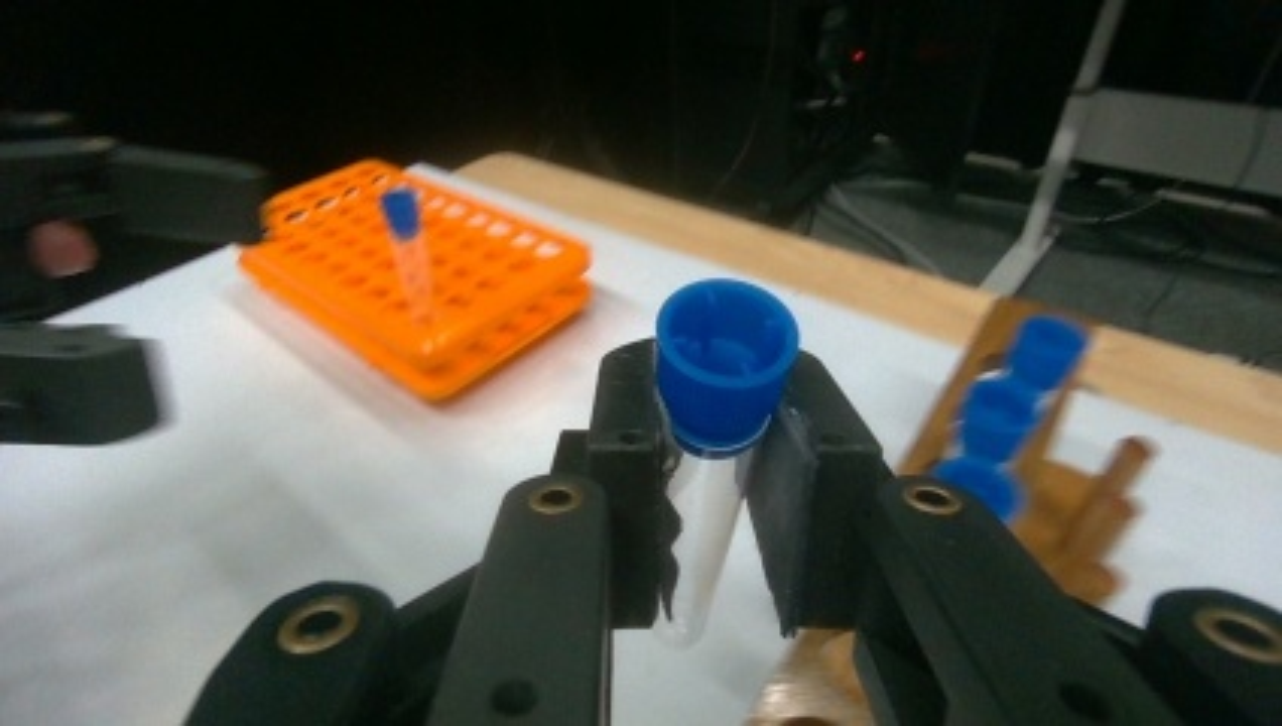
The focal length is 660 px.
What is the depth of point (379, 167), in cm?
49.3
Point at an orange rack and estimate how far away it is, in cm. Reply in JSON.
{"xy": [509, 264], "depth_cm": 37.1}
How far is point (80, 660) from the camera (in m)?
0.251
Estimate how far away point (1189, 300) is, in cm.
139.0
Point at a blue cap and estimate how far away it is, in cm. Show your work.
Position in the image: (727, 325)
Edges: (727, 279), (727, 452)
Size in pixels = 452 − 279 = 173 px
Real size ≈ 2.2 cm
Depth = focal length × real size / size in pixels = 660 × 2.2 / 173 = 8.4 cm
